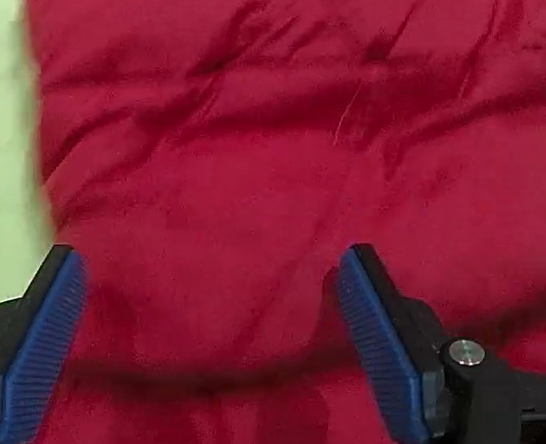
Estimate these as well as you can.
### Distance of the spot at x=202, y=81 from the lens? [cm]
14.2 centimeters

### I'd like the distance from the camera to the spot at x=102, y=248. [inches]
5.1 inches

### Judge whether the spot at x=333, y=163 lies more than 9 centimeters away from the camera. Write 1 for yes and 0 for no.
1

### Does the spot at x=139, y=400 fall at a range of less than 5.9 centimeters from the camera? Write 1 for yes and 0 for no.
0

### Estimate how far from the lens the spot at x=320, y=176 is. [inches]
5.5 inches

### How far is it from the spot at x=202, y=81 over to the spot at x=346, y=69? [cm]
4.3 centimeters

